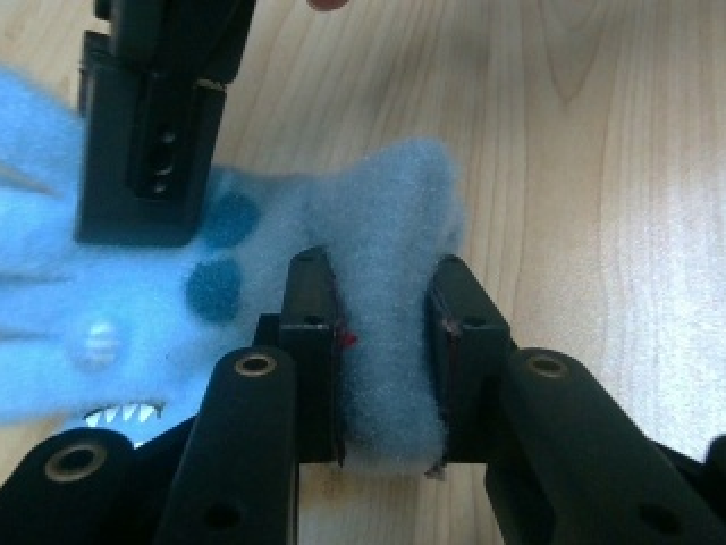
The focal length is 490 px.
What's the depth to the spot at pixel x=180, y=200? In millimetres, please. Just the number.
90
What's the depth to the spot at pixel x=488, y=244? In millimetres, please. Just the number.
146
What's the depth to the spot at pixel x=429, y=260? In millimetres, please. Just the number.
91
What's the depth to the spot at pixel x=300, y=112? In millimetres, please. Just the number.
184
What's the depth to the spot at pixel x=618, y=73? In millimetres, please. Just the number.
160
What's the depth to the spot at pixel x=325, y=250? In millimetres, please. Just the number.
95
